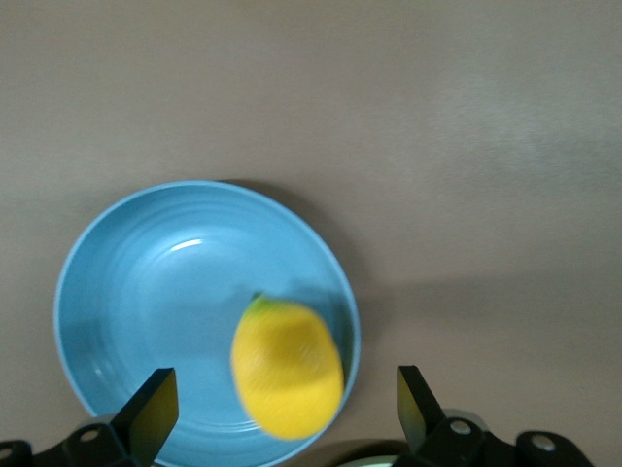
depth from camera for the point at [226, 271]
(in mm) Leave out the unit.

249

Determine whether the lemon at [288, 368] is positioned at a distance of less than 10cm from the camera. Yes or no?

No.

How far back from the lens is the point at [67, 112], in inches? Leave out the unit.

10

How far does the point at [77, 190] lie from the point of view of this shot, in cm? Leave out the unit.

26

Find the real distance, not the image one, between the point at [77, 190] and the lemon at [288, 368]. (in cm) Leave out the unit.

19

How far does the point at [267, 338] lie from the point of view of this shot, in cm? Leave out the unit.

22

